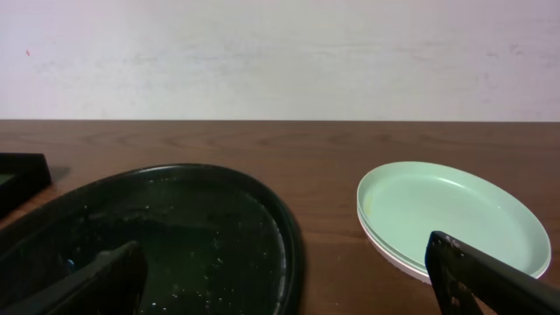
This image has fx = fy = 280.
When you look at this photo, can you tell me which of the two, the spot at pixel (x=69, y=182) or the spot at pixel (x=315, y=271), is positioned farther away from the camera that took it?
the spot at pixel (x=69, y=182)
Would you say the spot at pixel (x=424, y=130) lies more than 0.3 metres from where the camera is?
yes
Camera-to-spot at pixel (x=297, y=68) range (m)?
0.563 metres
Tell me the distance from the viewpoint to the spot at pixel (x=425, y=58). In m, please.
0.523 metres
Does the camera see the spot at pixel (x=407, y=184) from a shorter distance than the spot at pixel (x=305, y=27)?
yes
